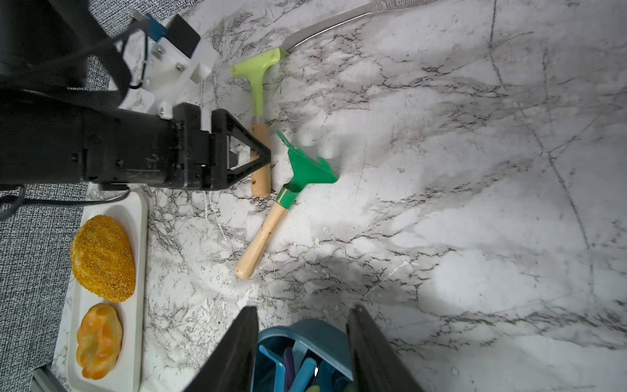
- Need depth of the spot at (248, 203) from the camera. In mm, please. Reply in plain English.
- In camera coordinates, the spot at (248, 203) has a depth of 292 mm.
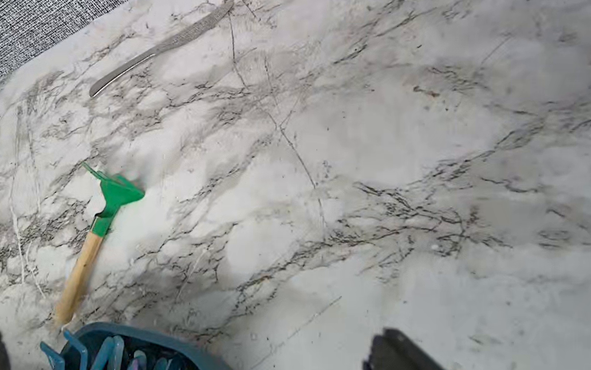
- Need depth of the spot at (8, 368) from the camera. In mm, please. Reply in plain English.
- In camera coordinates, the spot at (8, 368) has a depth of 89 mm.
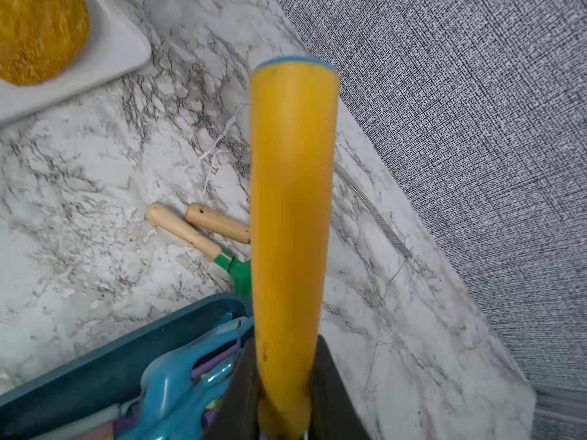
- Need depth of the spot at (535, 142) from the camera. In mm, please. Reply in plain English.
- In camera coordinates, the spot at (535, 142) has a depth of 405 mm.
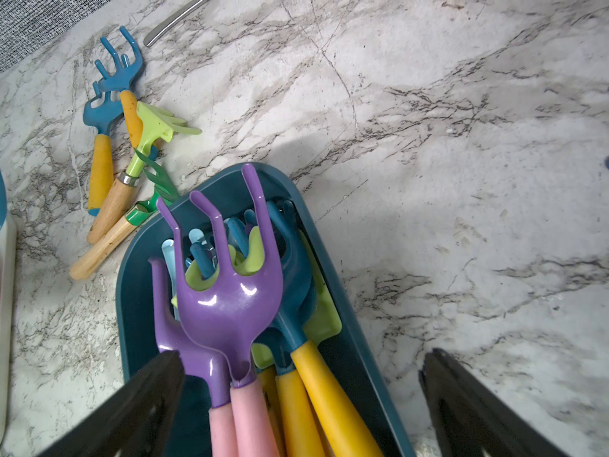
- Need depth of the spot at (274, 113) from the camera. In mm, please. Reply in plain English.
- In camera coordinates, the spot at (274, 113) has a depth of 266 mm.
